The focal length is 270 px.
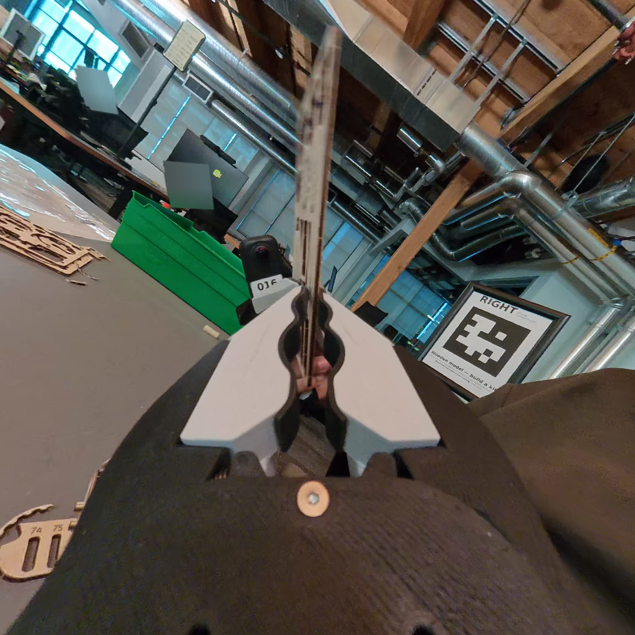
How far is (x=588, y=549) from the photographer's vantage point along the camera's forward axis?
0.573 feet

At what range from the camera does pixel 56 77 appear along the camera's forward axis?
1704mm

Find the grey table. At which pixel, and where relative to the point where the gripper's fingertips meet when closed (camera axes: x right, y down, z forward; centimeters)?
(86,360), offset (-18.9, 5.0, 6.5)

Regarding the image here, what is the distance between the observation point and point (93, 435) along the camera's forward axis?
171 mm

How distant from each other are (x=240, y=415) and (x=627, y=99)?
3.51m

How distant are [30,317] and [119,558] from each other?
27.2 cm

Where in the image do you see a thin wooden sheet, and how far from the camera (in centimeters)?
[314,165], 11.8 centimeters

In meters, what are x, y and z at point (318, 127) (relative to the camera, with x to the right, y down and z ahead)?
(0.001, -0.079, 0.111)

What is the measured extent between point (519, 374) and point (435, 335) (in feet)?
0.73

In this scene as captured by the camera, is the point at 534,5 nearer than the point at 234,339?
No

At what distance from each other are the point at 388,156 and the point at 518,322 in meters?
4.46

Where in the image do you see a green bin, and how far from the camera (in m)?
[178, 254], 0.451 m

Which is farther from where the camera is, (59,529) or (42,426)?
(42,426)

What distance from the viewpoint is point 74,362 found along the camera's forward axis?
20.8 centimetres

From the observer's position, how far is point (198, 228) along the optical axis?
3109 millimetres

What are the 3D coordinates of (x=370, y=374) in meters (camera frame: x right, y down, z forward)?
(0.016, 0.018, 0.082)

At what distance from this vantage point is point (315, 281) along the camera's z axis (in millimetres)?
132

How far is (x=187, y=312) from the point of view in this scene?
0.44 metres

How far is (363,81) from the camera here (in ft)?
7.91

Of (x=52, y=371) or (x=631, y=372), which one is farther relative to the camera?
(x=631, y=372)
